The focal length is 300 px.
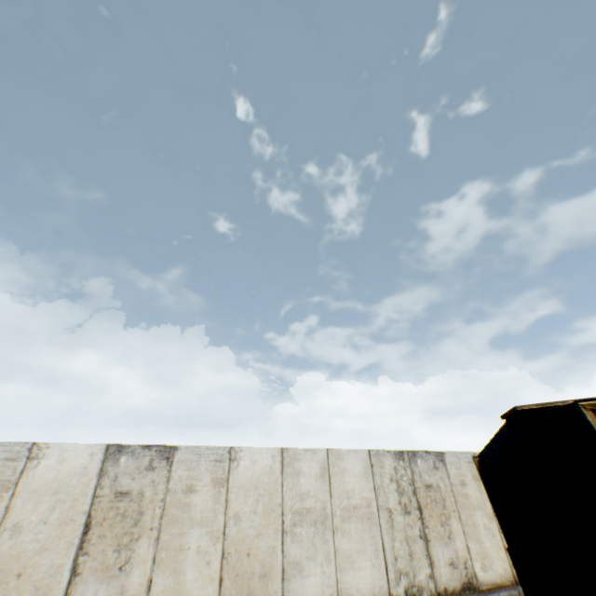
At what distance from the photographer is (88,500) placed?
216 inches

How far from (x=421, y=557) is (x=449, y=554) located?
32.9 inches

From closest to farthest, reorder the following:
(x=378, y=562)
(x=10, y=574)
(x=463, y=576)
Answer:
1. (x=10, y=574)
2. (x=378, y=562)
3. (x=463, y=576)

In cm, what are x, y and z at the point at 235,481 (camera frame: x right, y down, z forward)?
(-136, 398, 645)

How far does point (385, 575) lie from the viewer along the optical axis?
6512 millimetres

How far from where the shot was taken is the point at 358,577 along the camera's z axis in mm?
6324

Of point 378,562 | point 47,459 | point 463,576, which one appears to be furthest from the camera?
point 463,576

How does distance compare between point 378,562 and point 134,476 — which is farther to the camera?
point 378,562

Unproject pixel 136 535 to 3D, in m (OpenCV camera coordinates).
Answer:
(-2.96, 4.36, 5.46)

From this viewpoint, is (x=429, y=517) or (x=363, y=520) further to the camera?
(x=429, y=517)

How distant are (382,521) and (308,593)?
7.26 feet

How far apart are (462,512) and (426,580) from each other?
1972mm

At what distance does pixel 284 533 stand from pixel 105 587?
3209 millimetres

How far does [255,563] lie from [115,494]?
3.04 metres

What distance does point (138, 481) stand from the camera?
5.88m

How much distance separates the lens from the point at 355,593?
6156 mm

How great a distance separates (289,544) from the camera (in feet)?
20.4

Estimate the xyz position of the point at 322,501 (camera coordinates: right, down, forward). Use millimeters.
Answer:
(568, 4681, 6855)

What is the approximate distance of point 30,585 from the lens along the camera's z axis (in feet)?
15.5

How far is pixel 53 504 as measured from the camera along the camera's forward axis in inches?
209

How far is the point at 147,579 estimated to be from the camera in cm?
521

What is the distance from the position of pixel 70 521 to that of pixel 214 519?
8.21 ft

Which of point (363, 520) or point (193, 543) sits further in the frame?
point (363, 520)
